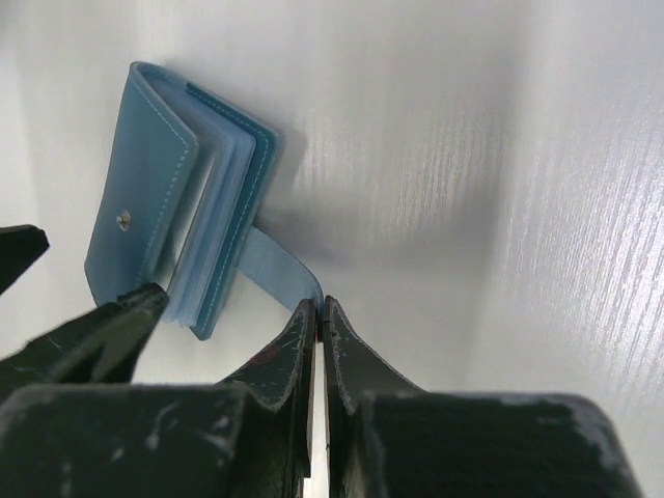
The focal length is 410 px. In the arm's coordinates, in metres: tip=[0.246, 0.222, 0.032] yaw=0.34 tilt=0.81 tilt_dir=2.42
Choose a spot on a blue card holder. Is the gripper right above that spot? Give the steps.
Blue card holder: at (192, 160)
Going straight down, the gripper lands at: (344, 293)
Offset right in the image ≈ -0.041 m
Offset up in the image ≈ 0.053 m
Image right, in the arm's axes = (cos(yaw), sin(yaw)) = (cos(0.34), sin(0.34)) = (0.943, 0.333)
Image up, in the arm's axes = (-sin(yaw), cos(yaw)) = (-0.333, 0.943)
Move = offset right * image right + offset up * image up = -0.041 * (0.943, 0.333) + 0.053 * (-0.333, 0.943) = (-0.056, 0.036) m
Target = tip + move = (0.246, 0.222) + (-0.056, 0.036) = (0.190, 0.258) m
Length of the move = sqrt((-0.056)^2 + 0.036^2) = 0.067 m
Lined up (within 0.02 m)? 0.067 >= 0.02, so no
